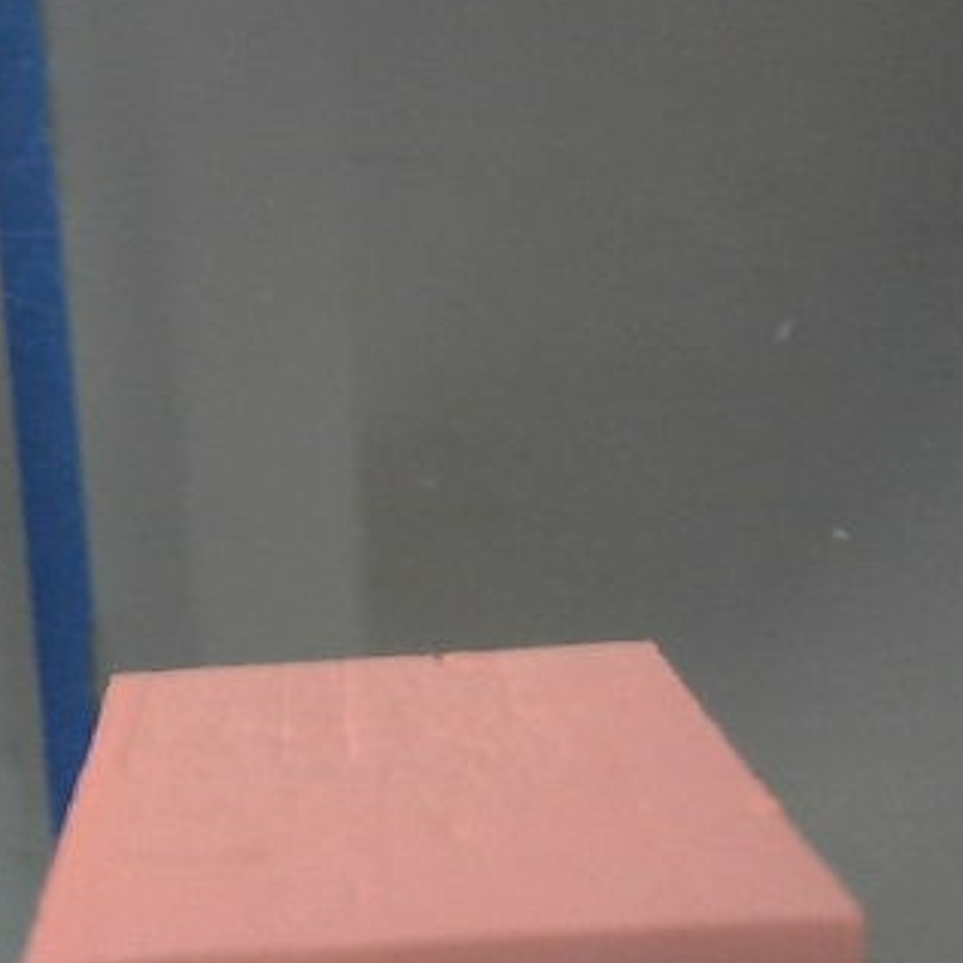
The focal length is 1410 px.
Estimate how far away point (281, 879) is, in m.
0.115
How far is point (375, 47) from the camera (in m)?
0.201
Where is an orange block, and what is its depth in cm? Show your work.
Position in the image: (429, 925)
Edge pixels: (37, 920), (861, 920)
Size in the image = 861 − 37 = 824 px
Real size ≈ 6.4 cm
Distance from the camera = focal length × real size ÷ size in the image = 1410 × 6.4 ÷ 824 = 11.0 cm
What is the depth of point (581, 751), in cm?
13.9
